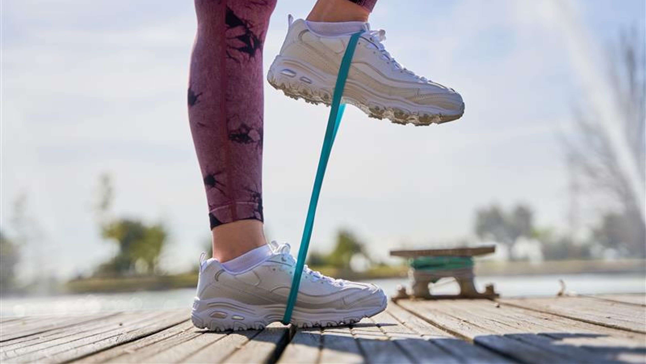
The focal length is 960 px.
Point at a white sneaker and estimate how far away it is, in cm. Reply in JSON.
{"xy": [363, 78], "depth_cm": 131.5}
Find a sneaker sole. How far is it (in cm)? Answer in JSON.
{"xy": [352, 94], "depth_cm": 132.0}
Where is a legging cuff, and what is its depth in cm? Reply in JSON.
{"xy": [235, 213], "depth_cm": 129.4}
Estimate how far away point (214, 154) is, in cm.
128.8
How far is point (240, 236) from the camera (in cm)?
130.6
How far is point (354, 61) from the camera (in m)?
1.319
